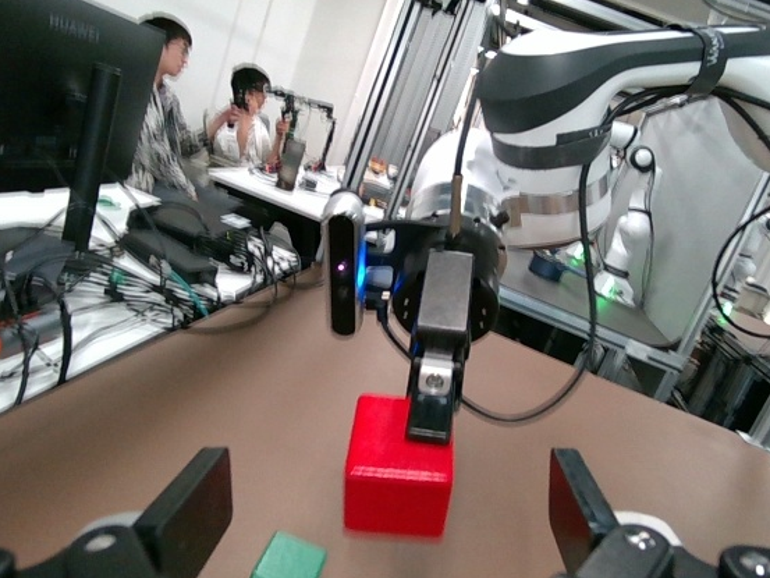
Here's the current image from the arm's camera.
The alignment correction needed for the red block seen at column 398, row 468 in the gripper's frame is 0.5 cm to the left and 6.5 cm down.
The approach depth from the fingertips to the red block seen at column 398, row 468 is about 12.3 cm.
